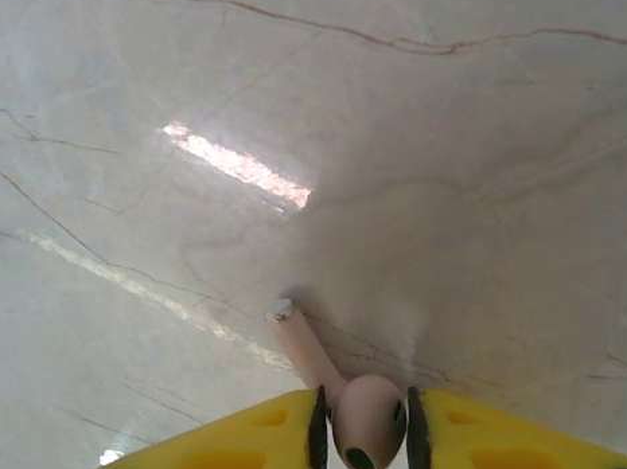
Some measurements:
Operator: What planar move lines the claw up with the pale pink earbud, no forward motion? (in cm) Leave out the unit. Use signs: + is right and up.
Robot: [0.0, 0.6]
Operator: From this vantage point, how far off is the pale pink earbud? (in cm) Leave out the unit.
Robot: 8.8
